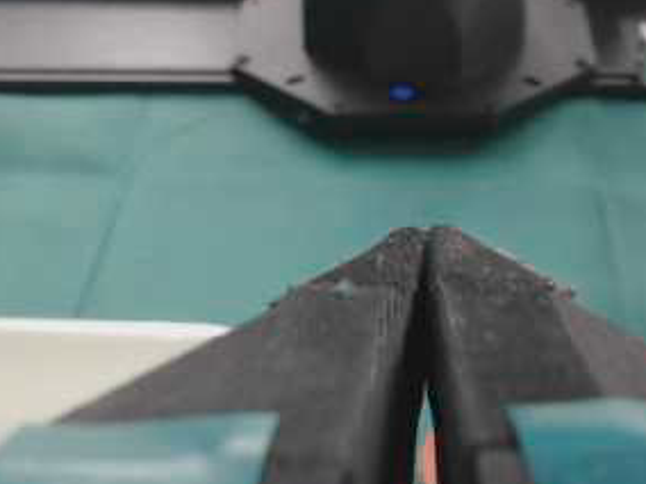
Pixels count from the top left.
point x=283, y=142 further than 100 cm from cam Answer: No.
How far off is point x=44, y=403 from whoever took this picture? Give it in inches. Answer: 22.3 in.
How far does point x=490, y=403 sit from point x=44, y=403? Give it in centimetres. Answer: 47.1 cm.
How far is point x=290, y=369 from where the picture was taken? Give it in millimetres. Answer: 115 mm.
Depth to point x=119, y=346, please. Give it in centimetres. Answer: 54.1 cm.
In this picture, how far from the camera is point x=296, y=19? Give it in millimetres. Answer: 877 mm.
